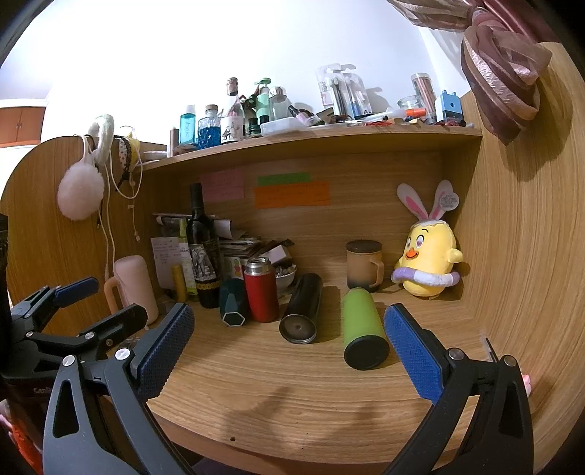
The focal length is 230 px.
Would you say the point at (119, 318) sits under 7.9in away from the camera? Yes
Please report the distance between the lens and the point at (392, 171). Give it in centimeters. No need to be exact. 51cm, roughly.
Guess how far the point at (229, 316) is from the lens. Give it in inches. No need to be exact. 16in or so.
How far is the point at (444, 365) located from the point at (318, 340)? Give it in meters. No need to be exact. It's about 0.34m.
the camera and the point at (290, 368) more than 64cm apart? No
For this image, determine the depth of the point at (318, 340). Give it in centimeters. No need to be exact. About 37cm from the camera.
